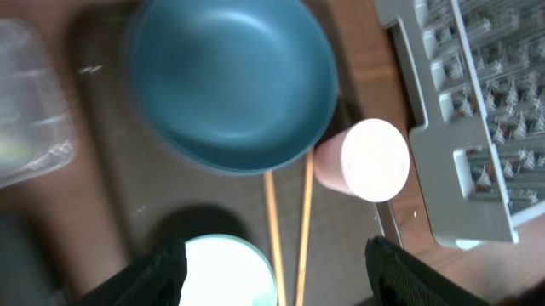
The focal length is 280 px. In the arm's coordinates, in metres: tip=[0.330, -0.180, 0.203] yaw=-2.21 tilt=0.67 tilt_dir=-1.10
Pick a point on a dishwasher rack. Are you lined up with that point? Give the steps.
Dishwasher rack: at (472, 203)
Where the gripper would land if lowered straight down: (206, 210)
Error right in the picture ≈ 0.297 m
Error up in the picture ≈ 0.008 m
Picture right, in the arm's axes = (cos(yaw), sin(yaw)) = (cos(-2.21), sin(-2.21)) = (-0.597, -0.803)
Picture up, in the arm's axes = (-sin(yaw), cos(yaw)) = (0.803, -0.597)
Move = error right × picture right + error up × picture up = 0.297 × (-0.597, -0.803) + 0.008 × (0.803, -0.597) = (-0.171, -0.243) m
New position = tip + move = (0.330, -0.180) + (-0.171, -0.243) = (0.159, -0.423) m
Distance to move = √((-0.171)² + (-0.243)²) = 0.297 m
Lined up (within 0.02 m)? 0.297 ≥ 0.02, so no
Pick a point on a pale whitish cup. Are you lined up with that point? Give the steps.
Pale whitish cup: at (362, 160)
Where the gripper would land if lowered straight down: (206, 210)
Error right in the picture ≈ 0.134 m
Error up in the picture ≈ 0.051 m
Picture right, in the arm's axes = (cos(yaw), sin(yaw)) = (cos(-2.21), sin(-2.21)) = (-0.597, -0.803)
Picture up, in the arm's axes = (-sin(yaw), cos(yaw)) = (0.803, -0.597)
Move = error right × picture right + error up × picture up = 0.134 × (-0.597, -0.803) + 0.051 × (0.803, -0.597) = (-0.039, -0.138) m
New position = tip + move = (0.330, -0.180) + (-0.039, -0.138) = (0.291, -0.318) m
Distance to move = √((-0.039)² + (-0.138)²) = 0.143 m
Lined up (within 0.02 m)? 0.143 ≥ 0.02, so no
